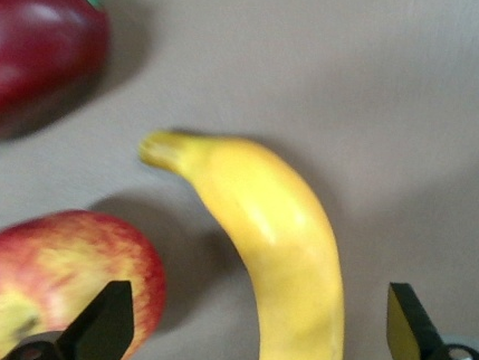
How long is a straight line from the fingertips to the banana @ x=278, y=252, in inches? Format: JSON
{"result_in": 0.9}
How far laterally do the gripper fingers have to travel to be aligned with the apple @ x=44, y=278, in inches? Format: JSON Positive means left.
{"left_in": 2.8}
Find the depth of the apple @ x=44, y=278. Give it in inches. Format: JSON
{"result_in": 5.7}
